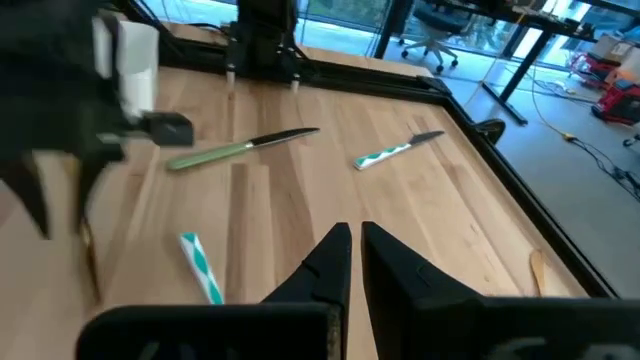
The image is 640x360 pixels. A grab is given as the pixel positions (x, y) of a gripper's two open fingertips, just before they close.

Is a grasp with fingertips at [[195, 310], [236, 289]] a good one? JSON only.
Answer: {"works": false, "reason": "slips"}

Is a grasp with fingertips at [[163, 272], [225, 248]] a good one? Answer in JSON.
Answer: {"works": true}

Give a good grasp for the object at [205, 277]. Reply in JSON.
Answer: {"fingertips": [[180, 277], [220, 260]]}

